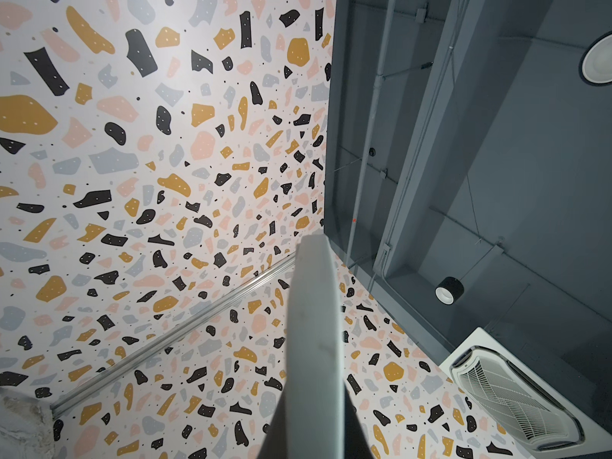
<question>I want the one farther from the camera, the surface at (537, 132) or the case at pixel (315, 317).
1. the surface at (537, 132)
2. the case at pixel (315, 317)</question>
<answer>1. the surface at (537, 132)</answer>
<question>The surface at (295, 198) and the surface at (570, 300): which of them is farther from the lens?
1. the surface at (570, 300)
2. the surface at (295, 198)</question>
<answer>1. the surface at (570, 300)</answer>
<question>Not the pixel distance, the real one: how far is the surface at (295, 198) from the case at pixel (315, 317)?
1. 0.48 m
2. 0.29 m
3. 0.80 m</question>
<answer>3. 0.80 m</answer>
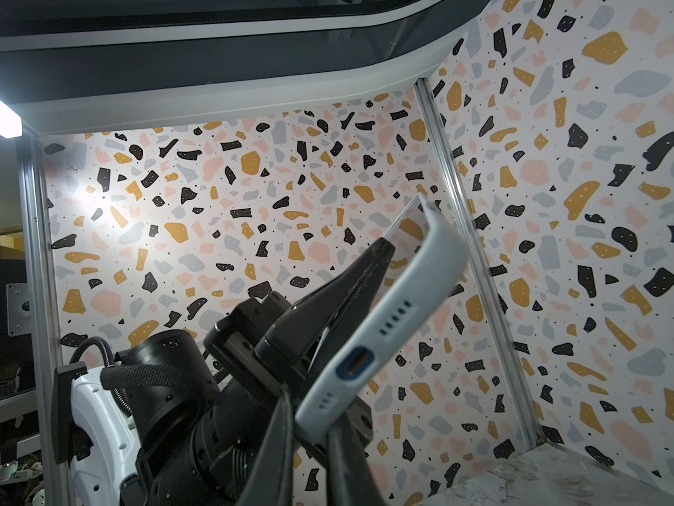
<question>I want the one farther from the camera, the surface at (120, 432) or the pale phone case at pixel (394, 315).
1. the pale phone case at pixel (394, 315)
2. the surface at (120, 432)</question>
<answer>2. the surface at (120, 432)</answer>
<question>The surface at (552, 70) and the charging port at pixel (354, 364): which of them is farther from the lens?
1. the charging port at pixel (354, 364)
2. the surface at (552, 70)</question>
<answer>2. the surface at (552, 70)</answer>
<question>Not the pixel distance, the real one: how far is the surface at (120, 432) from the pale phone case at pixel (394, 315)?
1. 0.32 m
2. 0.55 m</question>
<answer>1. 0.32 m</answer>
